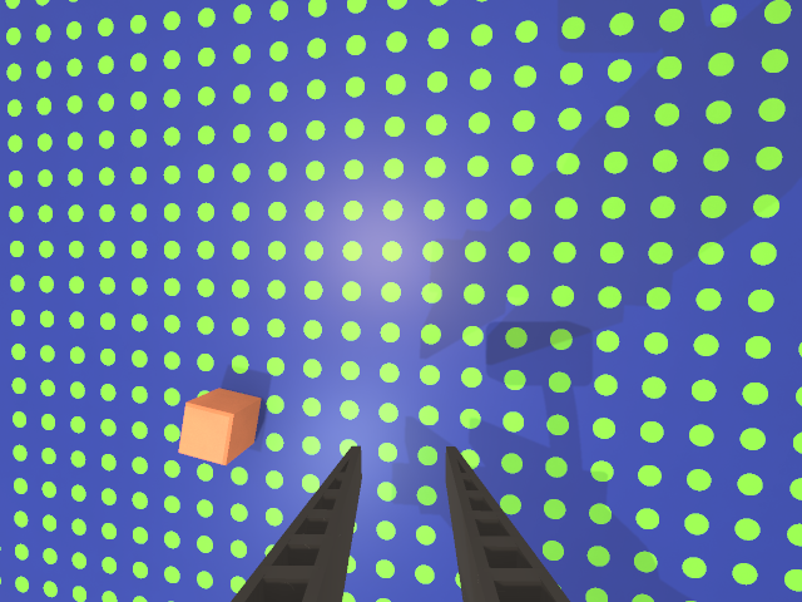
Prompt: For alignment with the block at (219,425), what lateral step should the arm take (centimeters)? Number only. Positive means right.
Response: -10.6

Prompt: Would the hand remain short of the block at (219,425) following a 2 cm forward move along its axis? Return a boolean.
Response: true

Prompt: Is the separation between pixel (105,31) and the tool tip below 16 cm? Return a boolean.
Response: false

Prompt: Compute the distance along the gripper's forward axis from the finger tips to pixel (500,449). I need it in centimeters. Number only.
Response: 5.7

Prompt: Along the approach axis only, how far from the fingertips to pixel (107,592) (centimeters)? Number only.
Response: 7.2

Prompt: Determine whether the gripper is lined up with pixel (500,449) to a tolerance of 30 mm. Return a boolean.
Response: false

